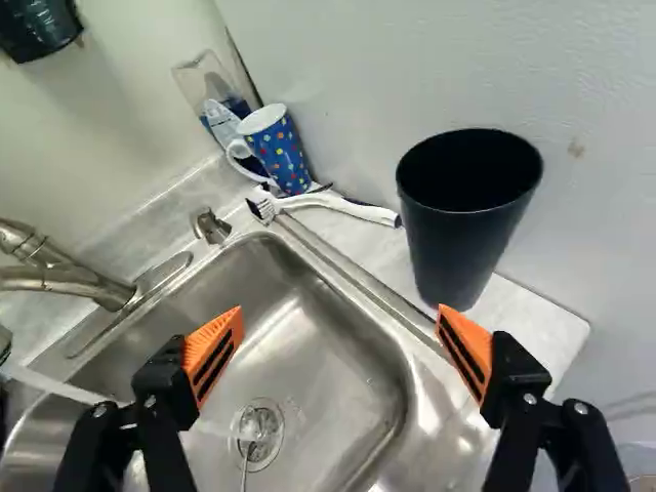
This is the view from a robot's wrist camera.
The black cup at (x=458, y=219) appears at a camera distance of 14.5 cm.
Relative to the camera, the dish brush at (x=338, y=205) sits at a depth of 40.4 cm.
Looking at the blue dotted cup at (x=274, y=149) and the spot at (x=222, y=379), the camera sits closer to the blue dotted cup at (x=274, y=149).
The spot at (x=595, y=429) appears at a camera distance of 8.8 cm.
